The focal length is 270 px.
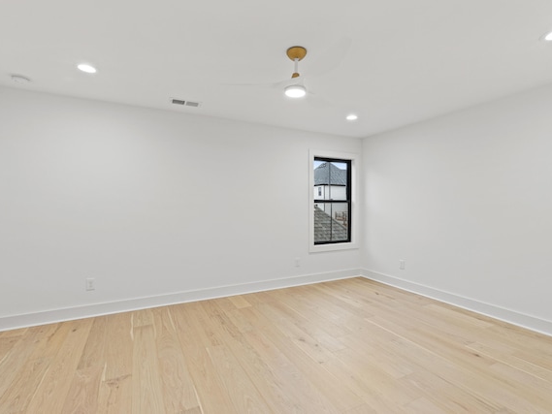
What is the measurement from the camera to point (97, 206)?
303 cm

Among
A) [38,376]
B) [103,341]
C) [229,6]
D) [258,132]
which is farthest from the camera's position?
[258,132]

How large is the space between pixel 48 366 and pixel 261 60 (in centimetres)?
291

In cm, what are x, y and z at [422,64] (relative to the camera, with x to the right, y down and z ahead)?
(122, -119, 226)

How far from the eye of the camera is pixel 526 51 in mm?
2078

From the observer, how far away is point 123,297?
314cm

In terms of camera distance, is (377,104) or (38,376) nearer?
(38,376)

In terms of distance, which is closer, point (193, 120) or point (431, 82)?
point (431, 82)

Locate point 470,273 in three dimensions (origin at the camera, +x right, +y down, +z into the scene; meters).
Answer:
(2.32, 0.80, 3.25)

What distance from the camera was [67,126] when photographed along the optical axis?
9.54 ft

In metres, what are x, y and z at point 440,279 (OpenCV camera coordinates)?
(2.16, 0.96, 3.56)

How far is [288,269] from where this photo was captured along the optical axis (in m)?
4.13

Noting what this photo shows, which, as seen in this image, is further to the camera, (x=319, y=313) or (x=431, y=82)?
(x=319, y=313)

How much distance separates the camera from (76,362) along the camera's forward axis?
6.97ft

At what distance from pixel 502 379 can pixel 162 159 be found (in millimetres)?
3787

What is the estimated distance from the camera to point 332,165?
4721 millimetres

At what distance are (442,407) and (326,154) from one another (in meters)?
3.49

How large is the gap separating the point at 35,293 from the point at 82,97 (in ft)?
7.02

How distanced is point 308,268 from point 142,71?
11.0 ft

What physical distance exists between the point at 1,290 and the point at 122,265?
1.07m

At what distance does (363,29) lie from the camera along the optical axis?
181 centimetres

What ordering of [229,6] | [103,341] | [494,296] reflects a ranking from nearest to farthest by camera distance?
1. [229,6]
2. [103,341]
3. [494,296]

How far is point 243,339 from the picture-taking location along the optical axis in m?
2.48
